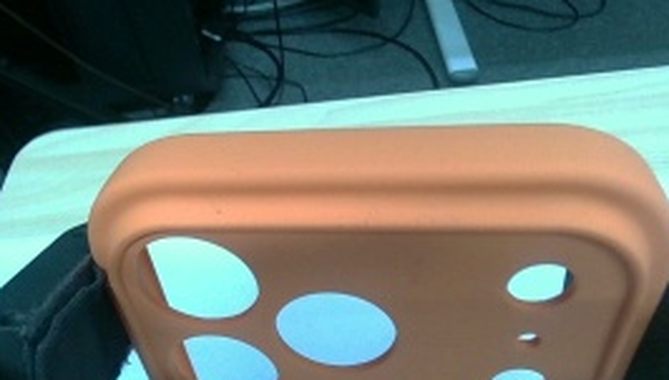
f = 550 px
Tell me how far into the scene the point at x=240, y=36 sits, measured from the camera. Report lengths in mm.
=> Around 1462 mm.
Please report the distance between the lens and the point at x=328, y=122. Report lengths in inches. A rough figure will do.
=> Around 13 in.
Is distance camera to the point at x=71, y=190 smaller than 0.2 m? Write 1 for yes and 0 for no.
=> 0
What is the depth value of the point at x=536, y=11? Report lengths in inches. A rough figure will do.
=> That's 58 in.
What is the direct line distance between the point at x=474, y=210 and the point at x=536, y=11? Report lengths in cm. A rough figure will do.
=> roughly 156 cm
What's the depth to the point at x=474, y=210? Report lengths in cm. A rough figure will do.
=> I'd say 6 cm.
